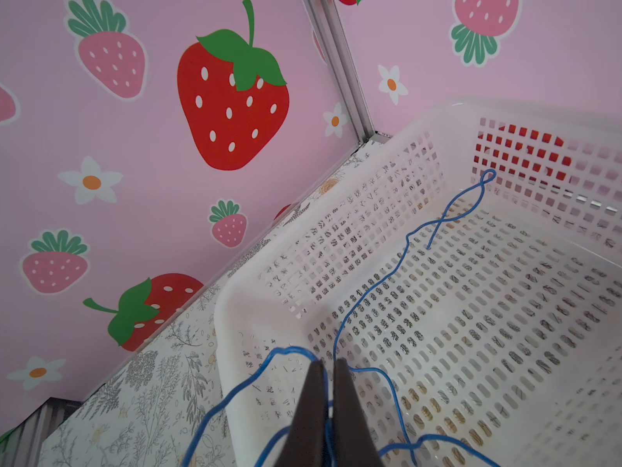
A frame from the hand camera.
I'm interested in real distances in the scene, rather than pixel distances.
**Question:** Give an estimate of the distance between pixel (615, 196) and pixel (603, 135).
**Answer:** 5.0 centimetres

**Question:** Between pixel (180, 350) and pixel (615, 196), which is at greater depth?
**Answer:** Pixel (180, 350)

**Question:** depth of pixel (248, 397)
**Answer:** 20.3 centimetres

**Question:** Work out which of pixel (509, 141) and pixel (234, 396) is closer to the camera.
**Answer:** Pixel (234, 396)

